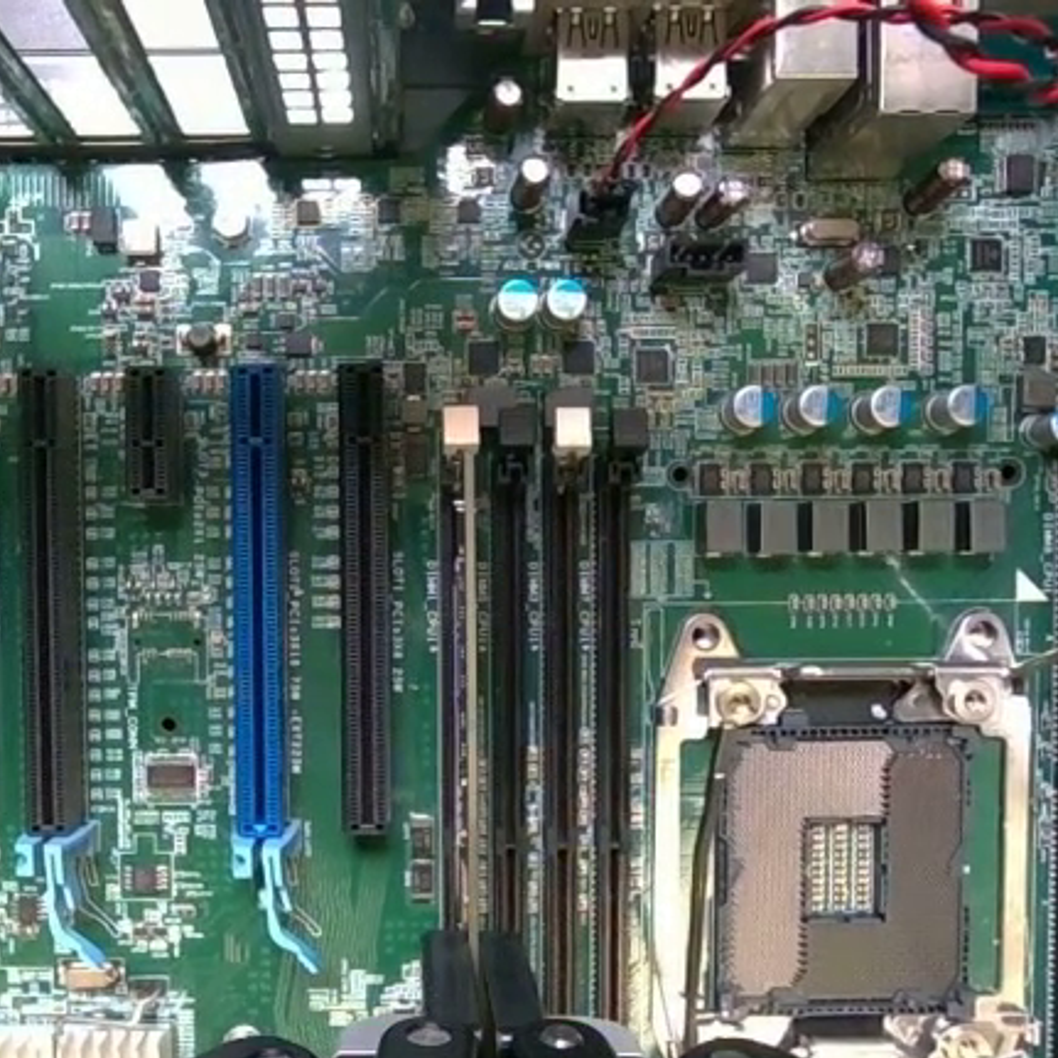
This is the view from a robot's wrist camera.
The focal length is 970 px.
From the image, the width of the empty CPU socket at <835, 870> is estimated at 1.9 in.
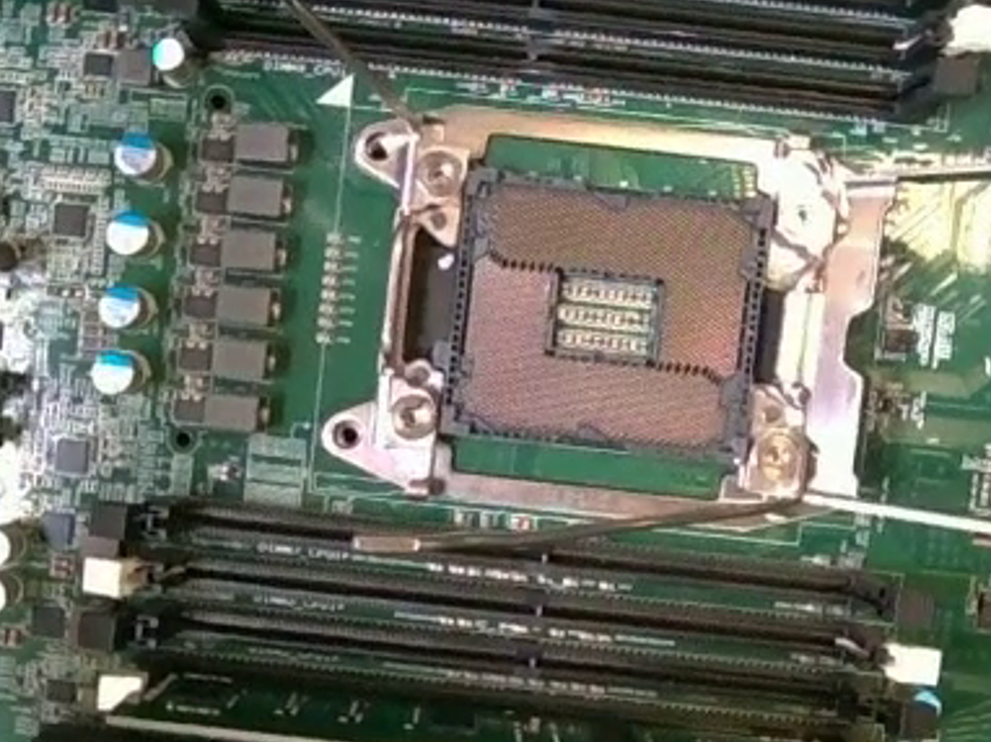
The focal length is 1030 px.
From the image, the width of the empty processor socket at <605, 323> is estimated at 2.2 in.
